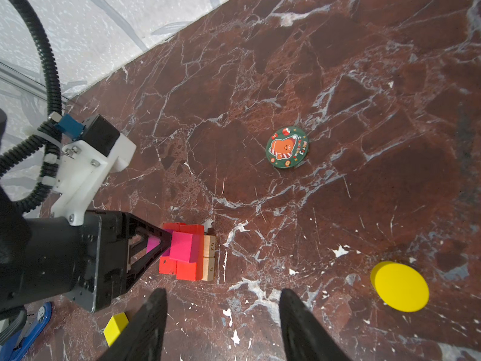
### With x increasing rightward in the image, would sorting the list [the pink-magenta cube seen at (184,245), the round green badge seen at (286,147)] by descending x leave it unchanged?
no

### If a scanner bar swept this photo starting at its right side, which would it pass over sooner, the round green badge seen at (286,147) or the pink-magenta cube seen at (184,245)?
the round green badge

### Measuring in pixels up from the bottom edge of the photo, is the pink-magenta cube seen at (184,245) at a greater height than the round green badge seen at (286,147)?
no

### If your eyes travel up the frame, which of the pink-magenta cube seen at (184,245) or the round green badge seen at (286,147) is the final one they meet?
the round green badge

